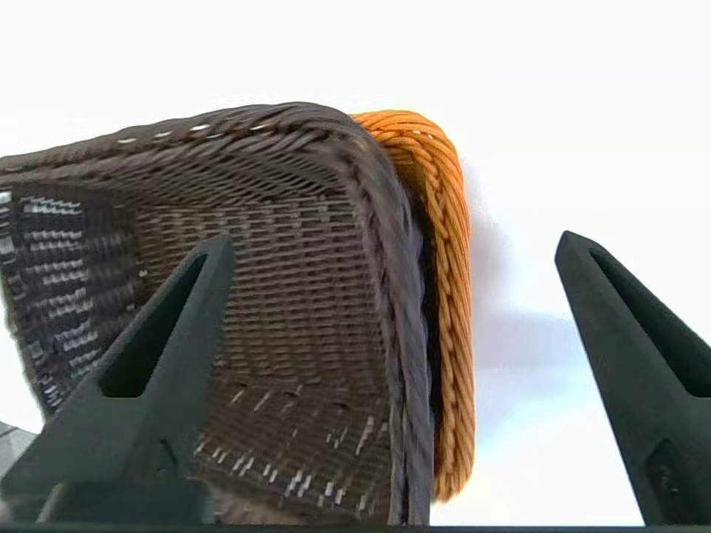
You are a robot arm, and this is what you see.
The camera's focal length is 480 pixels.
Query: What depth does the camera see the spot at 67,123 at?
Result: 14.7 inches.
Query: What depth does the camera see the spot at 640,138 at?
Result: 10.3 inches.
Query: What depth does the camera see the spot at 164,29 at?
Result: 13.2 inches.
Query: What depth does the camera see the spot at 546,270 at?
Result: 11.2 inches.
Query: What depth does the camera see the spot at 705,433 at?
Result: 3.0 inches.
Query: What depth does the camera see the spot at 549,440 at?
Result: 11.7 inches.
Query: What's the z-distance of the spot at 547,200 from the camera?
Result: 11.0 inches.
